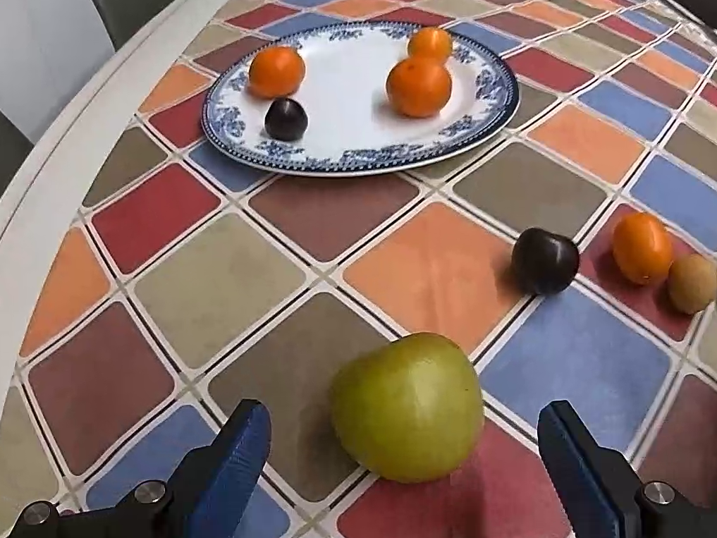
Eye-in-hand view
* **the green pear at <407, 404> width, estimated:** 4.3 cm.
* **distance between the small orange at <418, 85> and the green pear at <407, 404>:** 19.2 cm.
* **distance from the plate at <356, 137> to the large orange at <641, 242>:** 16.6 cm.
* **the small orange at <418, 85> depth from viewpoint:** 23.2 cm.
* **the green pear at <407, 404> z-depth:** 11.3 cm.
